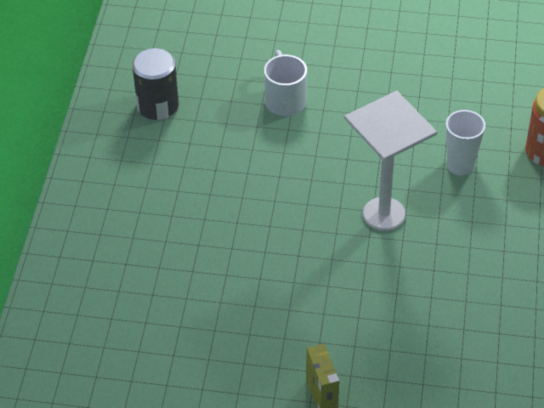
Of the two, the box located at <321, 377> and the mug located at <285, 84>, the one nearest the camera is the box.
A straight line from the spot at pixel <499, 284> to the spot at pixel <414, 100> would be 0.42 m long.
The range from the camera to the can located at <155, 84> is 2.54 m.
The cup located at <463, 140> lies at roughly 2.44 m from the camera.
